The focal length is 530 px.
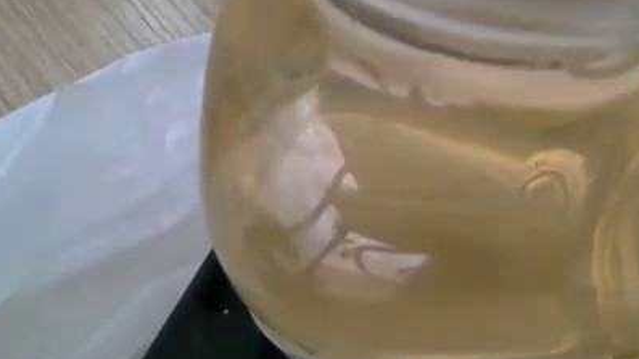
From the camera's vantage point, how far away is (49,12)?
0.26 metres

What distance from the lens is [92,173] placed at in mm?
229

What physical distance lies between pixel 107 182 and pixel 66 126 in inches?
1.31

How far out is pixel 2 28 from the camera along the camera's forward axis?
259 millimetres

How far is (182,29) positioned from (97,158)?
0.07 metres

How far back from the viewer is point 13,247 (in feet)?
0.72

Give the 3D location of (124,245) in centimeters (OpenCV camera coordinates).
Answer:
(-7.5, 2.6, 21.6)

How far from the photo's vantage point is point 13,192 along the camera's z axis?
8.98 inches

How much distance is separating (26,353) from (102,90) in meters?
0.11

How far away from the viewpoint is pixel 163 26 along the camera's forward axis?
25.5 centimetres

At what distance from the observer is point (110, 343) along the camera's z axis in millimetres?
202

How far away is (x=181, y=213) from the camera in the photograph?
220mm

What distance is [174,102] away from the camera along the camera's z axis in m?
0.24

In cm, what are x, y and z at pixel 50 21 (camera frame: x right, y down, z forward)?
(-12.2, -7.3, 25.9)

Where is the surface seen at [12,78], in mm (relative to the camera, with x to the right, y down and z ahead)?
(-133, -44, 248)

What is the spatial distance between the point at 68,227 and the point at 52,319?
0.116 ft

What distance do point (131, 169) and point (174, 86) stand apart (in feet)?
0.14
